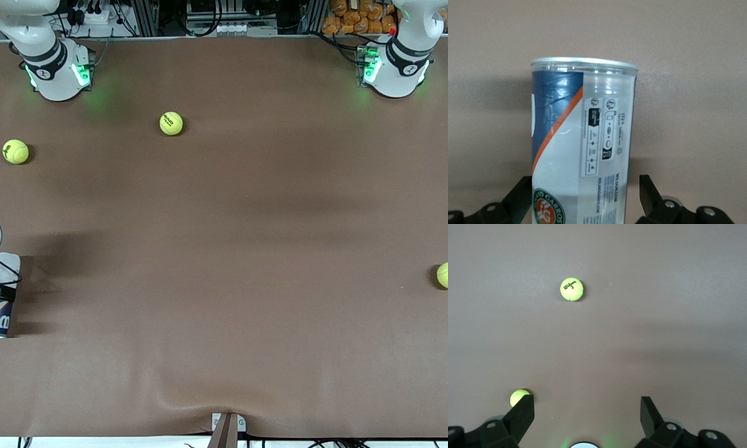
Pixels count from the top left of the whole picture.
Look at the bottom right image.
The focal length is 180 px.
How wide must the gripper open to fit around the ball seen at [571, 288]? 6.7 cm
For this image, determine the depth of the ball seen at [571, 288]. 52.7 cm
